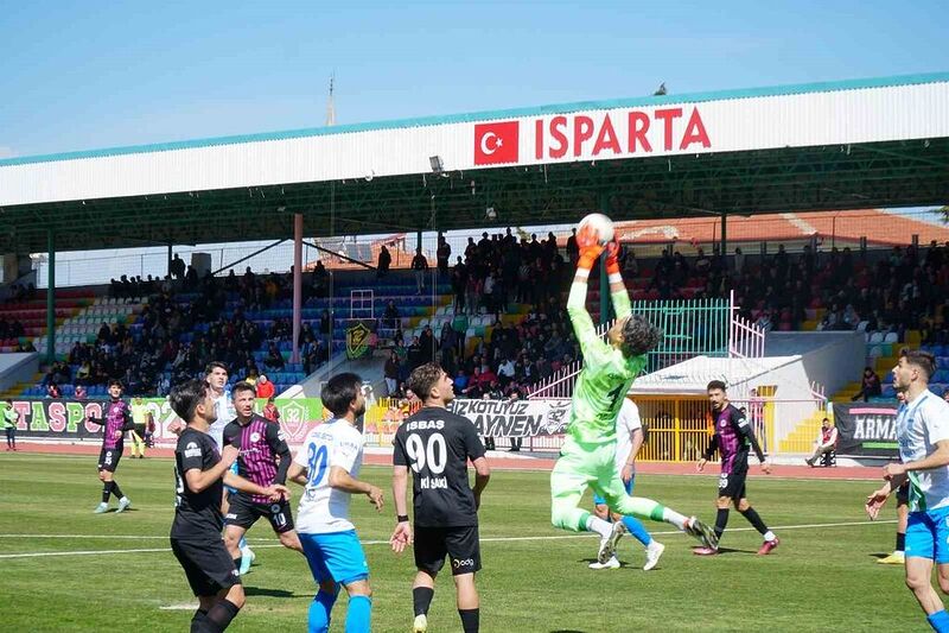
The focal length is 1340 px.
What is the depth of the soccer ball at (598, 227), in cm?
990.6
